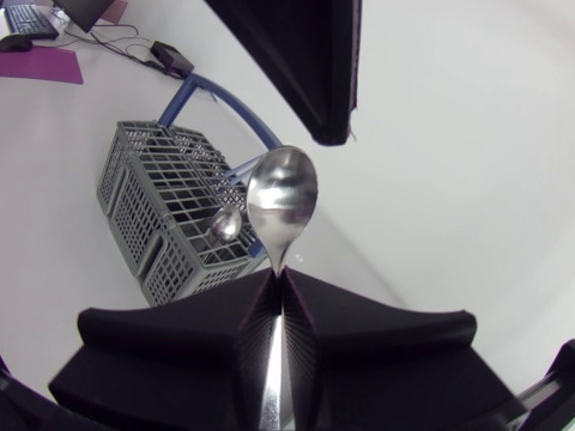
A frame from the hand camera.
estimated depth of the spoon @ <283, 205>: 9.6cm
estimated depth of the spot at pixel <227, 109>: 98.4cm
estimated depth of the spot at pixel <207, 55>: 98.9cm
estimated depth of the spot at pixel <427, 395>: 3.4cm
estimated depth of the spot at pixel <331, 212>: 81.4cm
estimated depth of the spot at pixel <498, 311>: 58.5cm
